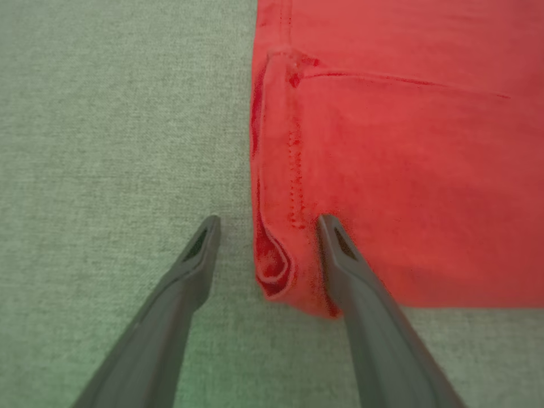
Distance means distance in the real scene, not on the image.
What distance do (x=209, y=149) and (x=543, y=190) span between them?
0.143m

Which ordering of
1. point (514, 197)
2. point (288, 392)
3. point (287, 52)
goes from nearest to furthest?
1. point (288, 392)
2. point (514, 197)
3. point (287, 52)

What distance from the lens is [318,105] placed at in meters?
0.129

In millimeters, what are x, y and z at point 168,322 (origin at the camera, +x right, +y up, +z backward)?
(-26, -29, -67)

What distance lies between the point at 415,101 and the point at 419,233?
0.065 metres

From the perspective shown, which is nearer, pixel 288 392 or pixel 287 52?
pixel 288 392

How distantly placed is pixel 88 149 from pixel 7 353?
82 mm

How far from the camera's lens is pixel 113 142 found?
117 millimetres

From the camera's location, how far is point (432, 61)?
0.144 metres

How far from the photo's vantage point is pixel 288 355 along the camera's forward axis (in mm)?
94

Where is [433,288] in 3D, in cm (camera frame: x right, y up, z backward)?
(6.1, -3.2, -10.3)

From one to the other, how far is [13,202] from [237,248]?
93 mm

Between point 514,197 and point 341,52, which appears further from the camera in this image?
point 341,52

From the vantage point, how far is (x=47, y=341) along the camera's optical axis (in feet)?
0.302

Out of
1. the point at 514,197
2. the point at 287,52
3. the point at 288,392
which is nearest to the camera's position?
the point at 288,392

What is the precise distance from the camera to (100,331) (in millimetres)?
93

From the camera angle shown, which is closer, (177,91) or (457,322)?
(457,322)

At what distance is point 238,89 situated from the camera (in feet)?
0.421

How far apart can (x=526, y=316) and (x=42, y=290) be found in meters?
0.181

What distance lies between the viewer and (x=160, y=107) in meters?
0.123

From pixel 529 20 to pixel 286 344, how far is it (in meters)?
0.220

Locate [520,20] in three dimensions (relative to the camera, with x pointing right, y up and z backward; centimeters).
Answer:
(14.3, 10.6, -15.7)

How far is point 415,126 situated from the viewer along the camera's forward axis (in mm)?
129
